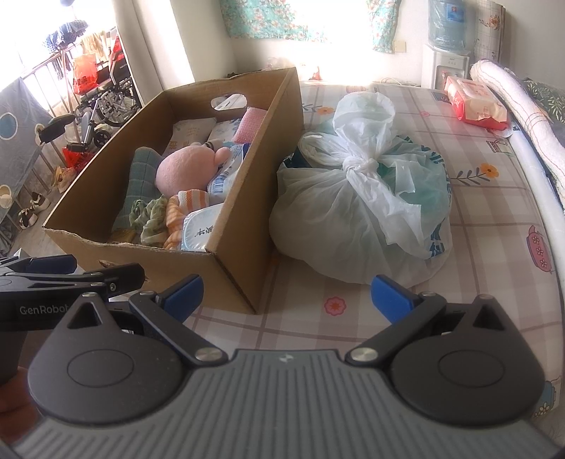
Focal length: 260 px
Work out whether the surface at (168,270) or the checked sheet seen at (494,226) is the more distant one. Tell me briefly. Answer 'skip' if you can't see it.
The checked sheet seen at (494,226) sits farther back.
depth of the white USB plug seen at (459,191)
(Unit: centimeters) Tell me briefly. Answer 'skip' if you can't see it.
skip
